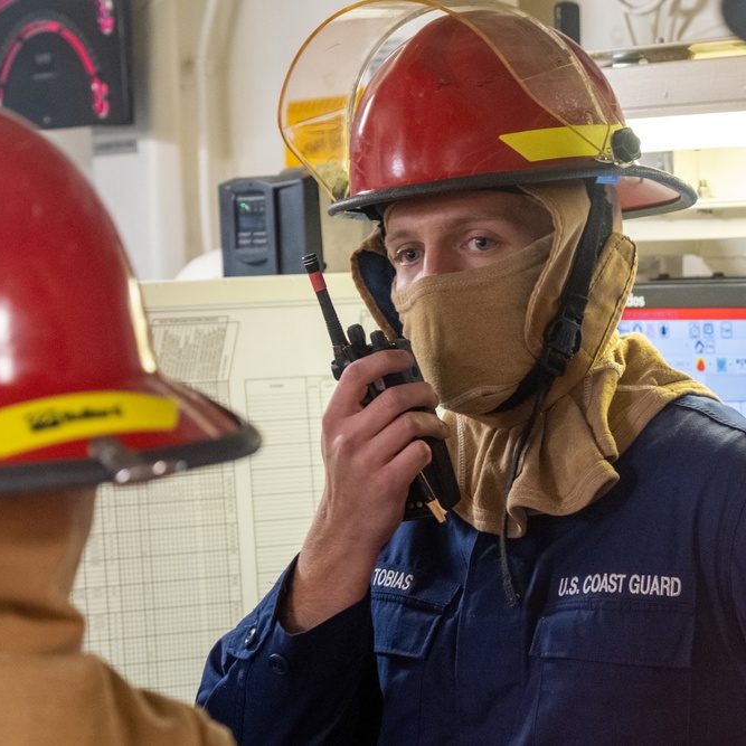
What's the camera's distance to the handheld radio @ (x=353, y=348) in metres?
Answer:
Roughly 1.41 meters
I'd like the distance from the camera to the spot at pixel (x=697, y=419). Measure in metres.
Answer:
Roughly 1.34 meters
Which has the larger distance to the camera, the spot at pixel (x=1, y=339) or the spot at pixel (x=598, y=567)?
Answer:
The spot at pixel (x=598, y=567)
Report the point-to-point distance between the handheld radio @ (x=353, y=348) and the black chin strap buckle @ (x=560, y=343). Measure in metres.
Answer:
Roughly 0.19 meters
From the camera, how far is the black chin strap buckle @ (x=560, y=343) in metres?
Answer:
Roughly 1.32 meters
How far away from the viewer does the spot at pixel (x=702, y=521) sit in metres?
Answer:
Roughly 1.27 meters
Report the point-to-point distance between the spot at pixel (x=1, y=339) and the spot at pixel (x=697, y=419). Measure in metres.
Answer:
Roughly 0.61 meters
